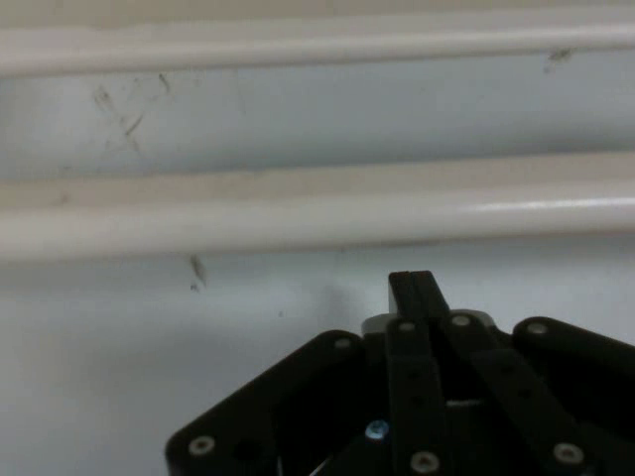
estimated depth of the spot at pixel [132, 335]	23.3 centimetres.
line length the spot at pixel [429, 104] to the spot at pixel [150, 392]	15.3 centimetres.
line length the spot at pixel [132, 335] to the spot at pixel [279, 270]	6.2 centimetres.
the spot at pixel [166, 297] distance from lens	23.2 centimetres.
the spot at pixel [317, 265] depth value	23.2 centimetres.
the spot at pixel [279, 270] depth estimate	23.2 centimetres.
the spot at pixel [429, 104] observed depth	22.5 centimetres.
